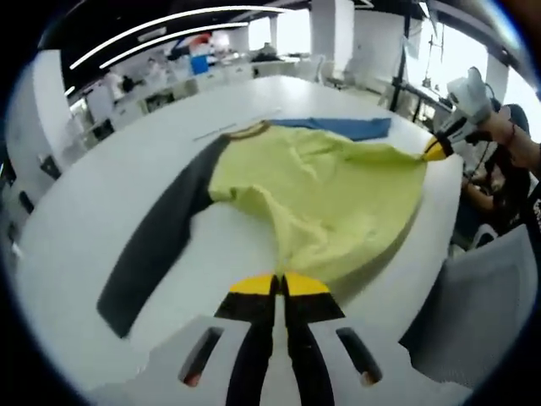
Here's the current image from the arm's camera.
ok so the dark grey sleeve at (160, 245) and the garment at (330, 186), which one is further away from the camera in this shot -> The garment.
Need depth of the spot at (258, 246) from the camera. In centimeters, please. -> 22.2 centimeters.
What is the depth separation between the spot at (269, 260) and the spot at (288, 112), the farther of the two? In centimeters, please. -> 31.1 centimeters.
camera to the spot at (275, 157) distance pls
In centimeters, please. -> 34.0 centimeters.
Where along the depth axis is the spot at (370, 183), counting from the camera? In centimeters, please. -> 27.7 centimeters.
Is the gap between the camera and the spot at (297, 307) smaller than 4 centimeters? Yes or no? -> No.
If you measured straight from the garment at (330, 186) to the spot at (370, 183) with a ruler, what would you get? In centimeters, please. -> 7.4 centimeters.
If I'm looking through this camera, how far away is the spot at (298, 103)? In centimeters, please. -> 57.8 centimeters.
